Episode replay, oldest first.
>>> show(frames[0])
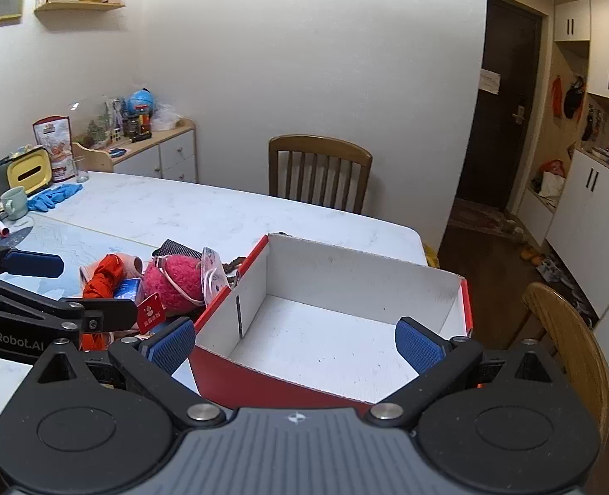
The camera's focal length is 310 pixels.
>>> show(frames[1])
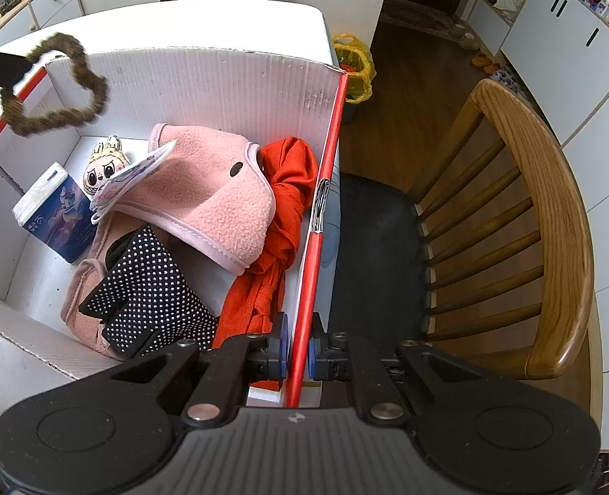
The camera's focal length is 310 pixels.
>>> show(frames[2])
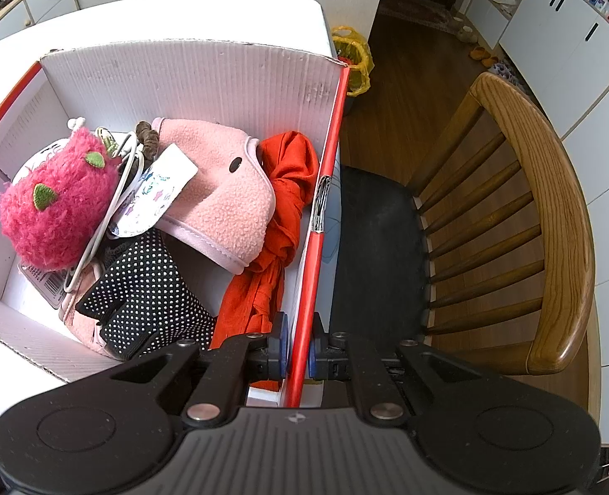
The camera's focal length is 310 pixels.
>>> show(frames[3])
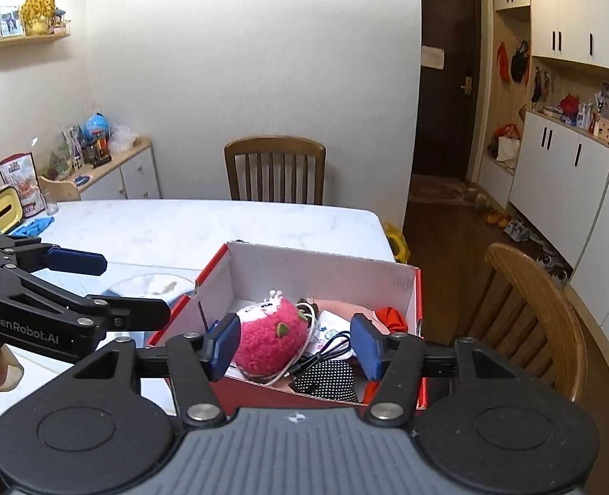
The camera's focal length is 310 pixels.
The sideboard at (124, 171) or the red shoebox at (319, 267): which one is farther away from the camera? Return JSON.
{"result": "sideboard"}

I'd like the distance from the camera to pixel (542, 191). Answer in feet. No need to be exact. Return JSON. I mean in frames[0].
{"result_ft": 7}

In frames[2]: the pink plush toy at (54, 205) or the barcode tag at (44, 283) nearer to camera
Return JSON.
{"result": "pink plush toy"}

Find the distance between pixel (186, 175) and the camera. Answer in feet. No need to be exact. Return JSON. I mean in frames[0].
{"result_ft": 5}

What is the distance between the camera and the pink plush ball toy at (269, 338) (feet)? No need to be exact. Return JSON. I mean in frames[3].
{"result_ft": 1}

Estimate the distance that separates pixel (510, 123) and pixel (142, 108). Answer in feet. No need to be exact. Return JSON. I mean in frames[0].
{"result_ft": 10}

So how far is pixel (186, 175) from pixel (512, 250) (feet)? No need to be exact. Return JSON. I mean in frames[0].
{"result_ft": 8}

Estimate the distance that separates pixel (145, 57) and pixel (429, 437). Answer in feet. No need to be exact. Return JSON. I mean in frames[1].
{"result_ft": 1}

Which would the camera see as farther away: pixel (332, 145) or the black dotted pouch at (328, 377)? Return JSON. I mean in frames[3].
{"result": "pixel (332, 145)"}

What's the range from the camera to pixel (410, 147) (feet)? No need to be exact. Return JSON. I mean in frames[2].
{"result_ft": 4}

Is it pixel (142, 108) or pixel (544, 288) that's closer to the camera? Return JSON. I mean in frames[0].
{"result": "pixel (544, 288)"}

